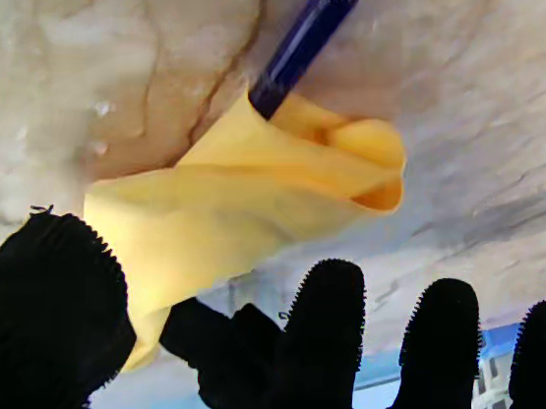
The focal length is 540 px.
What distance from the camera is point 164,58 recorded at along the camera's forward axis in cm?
10.6

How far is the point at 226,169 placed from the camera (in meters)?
0.118

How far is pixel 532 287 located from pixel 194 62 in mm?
239

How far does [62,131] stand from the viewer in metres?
0.127

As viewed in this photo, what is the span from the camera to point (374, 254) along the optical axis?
20.9 centimetres

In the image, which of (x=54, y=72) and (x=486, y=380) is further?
(x=486, y=380)

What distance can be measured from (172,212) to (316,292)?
3.5 centimetres

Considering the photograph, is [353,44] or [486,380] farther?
[486,380]

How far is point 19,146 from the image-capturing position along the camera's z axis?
13.2cm

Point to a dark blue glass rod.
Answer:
[306,41]

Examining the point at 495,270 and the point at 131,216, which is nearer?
the point at 131,216

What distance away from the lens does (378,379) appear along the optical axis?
44.0 cm

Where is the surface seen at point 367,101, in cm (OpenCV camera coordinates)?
(2.1, -2.2, 11.7)

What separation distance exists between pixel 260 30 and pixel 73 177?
68 mm

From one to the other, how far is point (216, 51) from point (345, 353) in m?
0.064

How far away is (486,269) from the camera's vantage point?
239 mm

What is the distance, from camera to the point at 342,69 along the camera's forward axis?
0.355 feet

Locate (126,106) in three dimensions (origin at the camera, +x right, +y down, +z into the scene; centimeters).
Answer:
(-2.8, -1.9, 11.9)
